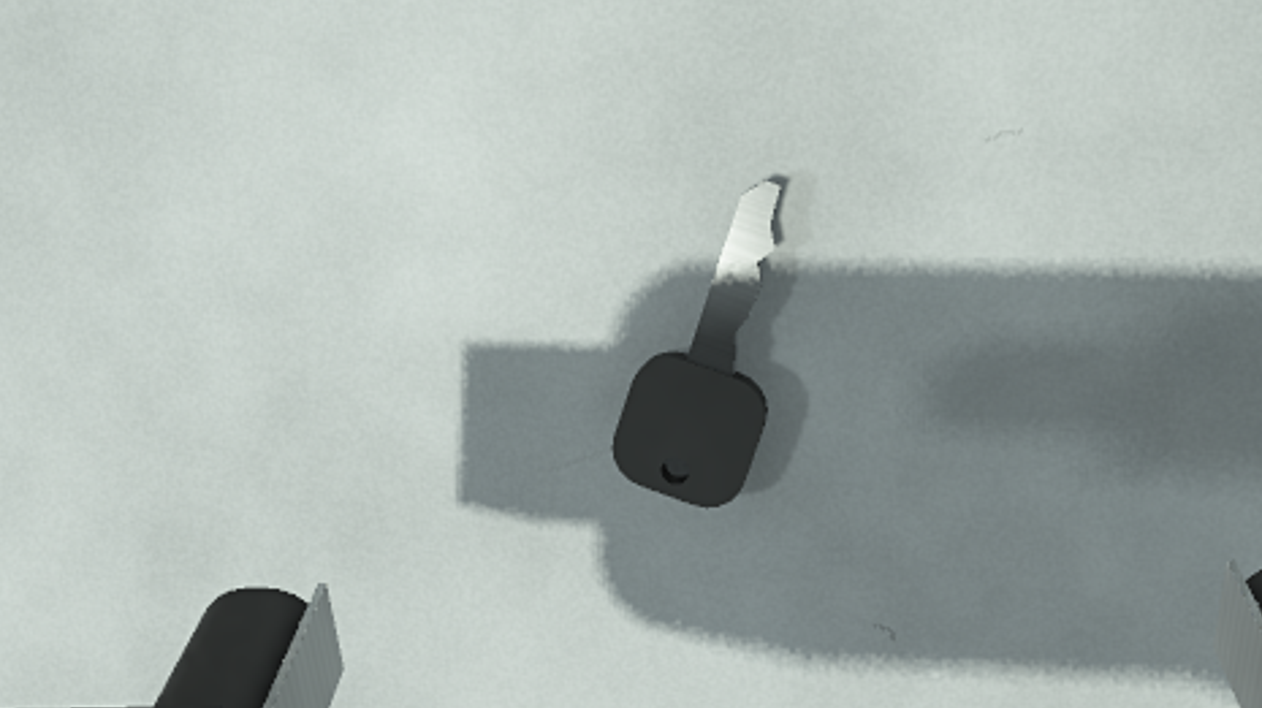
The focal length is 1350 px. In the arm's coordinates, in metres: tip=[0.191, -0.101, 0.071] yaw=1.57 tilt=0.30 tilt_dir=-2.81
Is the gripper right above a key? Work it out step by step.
Key: at (706, 381)
Spot straight below the gripper: (804, 486)
Offset right in the picture ≈ -0.012 m
Offset up in the picture ≈ 0.017 m
Picture right, in the arm's axes = (cos(yaw), sin(yaw)) = (cos(1.57), sin(1.57)) = (0.001, 1.000)
Picture up, in the arm's axes = (-sin(yaw), cos(yaw)) = (-1.000, 0.001)
Move = offset right * picture right + offset up * picture up = -0.012 * (0.001, 1.000) + 0.017 * (-1.000, 0.001) = (-0.017, -0.012) m
New position = tip + move = (0.191, -0.101) + (-0.017, -0.012) = (0.174, -0.113) m
Length of the move = sqrt((-0.017)^2 + (-0.012)^2) = 0.021 m
Lined up (within 0.02 m)? 0.021 >= 0.02, so no
